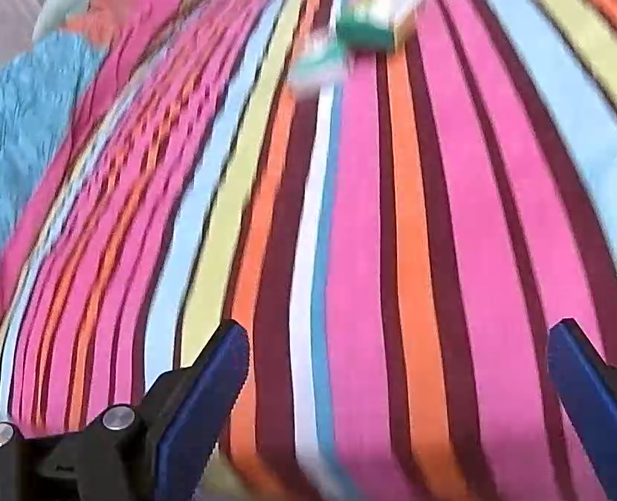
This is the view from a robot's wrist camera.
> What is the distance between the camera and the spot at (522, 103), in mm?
233 mm.
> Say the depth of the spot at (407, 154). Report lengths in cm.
25.9 cm, roughly.
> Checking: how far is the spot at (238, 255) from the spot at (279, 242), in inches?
I'd say 1.2 in.
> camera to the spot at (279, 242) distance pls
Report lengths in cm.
The spot at (279, 242) sits about 27.2 cm away.
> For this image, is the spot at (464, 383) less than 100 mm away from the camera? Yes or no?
No.
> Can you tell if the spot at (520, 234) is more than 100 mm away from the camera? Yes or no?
Yes.
